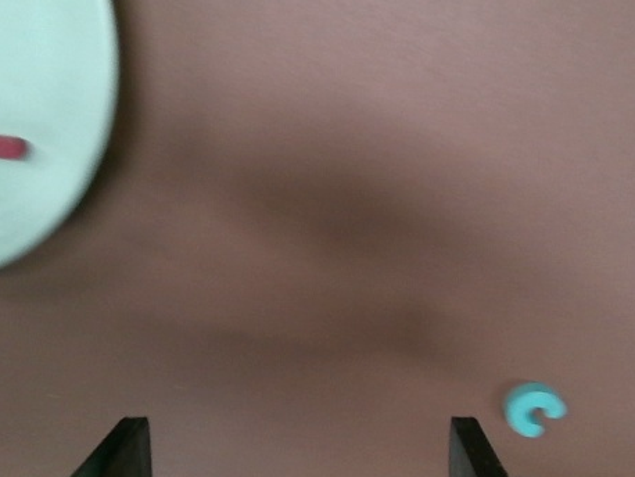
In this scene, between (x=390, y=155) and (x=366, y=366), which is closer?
(x=390, y=155)

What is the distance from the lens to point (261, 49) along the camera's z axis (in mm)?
211

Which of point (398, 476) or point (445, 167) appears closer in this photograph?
point (445, 167)

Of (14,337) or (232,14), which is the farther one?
(14,337)

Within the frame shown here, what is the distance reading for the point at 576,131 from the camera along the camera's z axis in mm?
212

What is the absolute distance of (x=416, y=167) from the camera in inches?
8.73

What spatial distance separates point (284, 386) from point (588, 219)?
15.6cm

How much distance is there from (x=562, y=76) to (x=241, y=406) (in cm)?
20.5

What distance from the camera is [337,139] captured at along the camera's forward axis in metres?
0.221

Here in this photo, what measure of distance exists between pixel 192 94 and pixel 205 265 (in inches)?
2.92

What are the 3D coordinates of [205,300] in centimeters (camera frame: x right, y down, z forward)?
(-5.1, 2.8, 24.7)

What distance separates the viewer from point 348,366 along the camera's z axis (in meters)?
0.253

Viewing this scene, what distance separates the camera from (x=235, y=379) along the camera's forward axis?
259mm

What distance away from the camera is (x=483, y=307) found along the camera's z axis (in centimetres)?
23.9

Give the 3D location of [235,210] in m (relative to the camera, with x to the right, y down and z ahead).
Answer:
(-0.035, -0.012, 0.233)

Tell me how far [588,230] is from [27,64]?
24.1 centimetres

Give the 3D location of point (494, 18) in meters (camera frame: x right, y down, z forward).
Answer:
(0.068, -0.084, 0.202)

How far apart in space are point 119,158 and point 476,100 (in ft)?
0.491

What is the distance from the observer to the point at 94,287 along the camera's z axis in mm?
249

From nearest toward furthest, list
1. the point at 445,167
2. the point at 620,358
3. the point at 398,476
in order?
1. the point at 445,167
2. the point at 620,358
3. the point at 398,476

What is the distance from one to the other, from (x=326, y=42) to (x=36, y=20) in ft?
0.371

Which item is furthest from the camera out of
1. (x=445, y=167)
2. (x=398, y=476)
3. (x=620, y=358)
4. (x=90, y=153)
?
(x=398, y=476)

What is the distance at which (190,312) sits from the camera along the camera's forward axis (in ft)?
0.818
